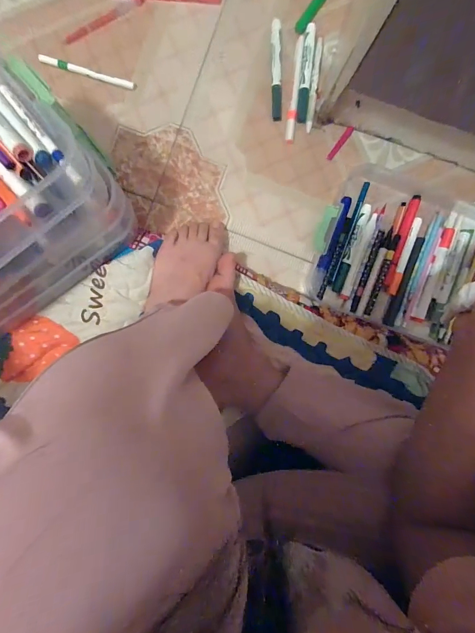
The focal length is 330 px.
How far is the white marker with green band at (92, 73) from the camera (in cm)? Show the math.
Opposite edges: (37, 57), (136, 88)
Physical span ≈ 15.0 cm
Span in the image = √((136 - 37)² + (88 - 57)²) = 104 px
Depth = focal length × physical span / span in the image = 330 × 15.0 / 104 = 47.6 cm
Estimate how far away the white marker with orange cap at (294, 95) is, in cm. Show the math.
Opposite edges: (299, 36), (288, 142)
Physical span ≈ 16.0 cm
Span in the image = √((299 - 288)² + (142 - 36)²) = 107 px
Depth = focal length × physical span / span in the image = 330 × 16.0 / 107 = 49.3 cm
